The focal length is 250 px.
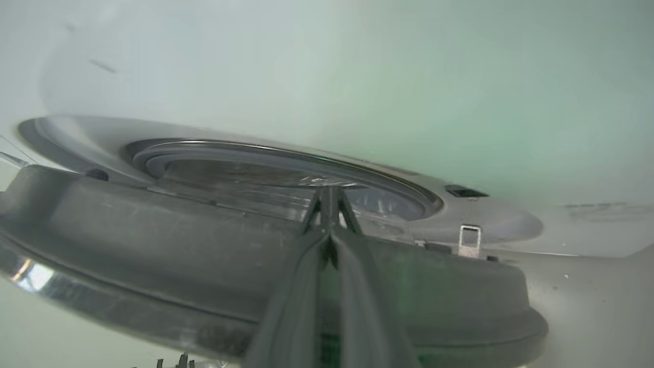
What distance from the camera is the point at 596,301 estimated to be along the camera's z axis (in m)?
0.425

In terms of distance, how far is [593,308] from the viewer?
424 mm

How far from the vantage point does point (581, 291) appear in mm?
441

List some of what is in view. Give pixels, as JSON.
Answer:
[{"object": "latch hook", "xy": [468, 240]}]

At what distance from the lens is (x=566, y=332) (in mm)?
437
